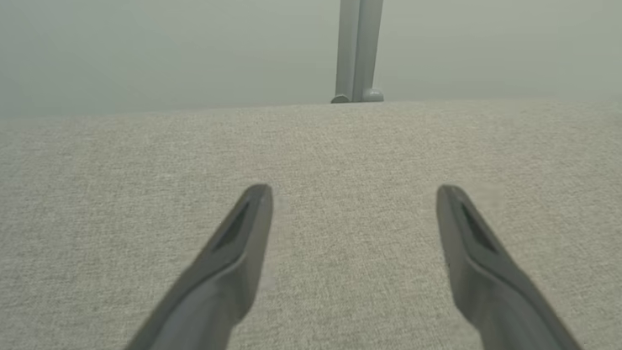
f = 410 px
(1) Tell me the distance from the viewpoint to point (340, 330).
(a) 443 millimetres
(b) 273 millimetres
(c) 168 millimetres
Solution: c
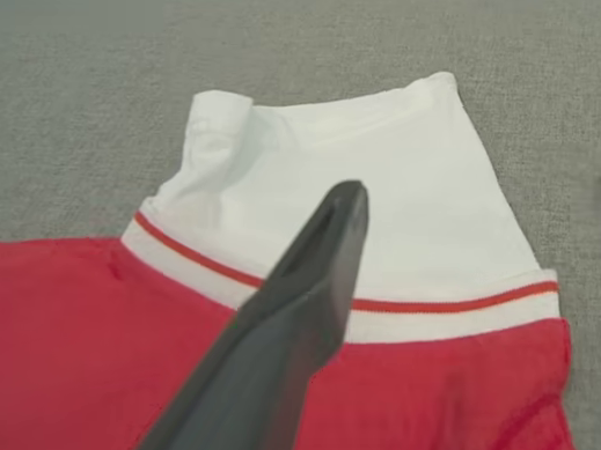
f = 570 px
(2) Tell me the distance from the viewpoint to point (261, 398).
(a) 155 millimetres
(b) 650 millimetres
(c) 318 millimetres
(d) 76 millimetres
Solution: d
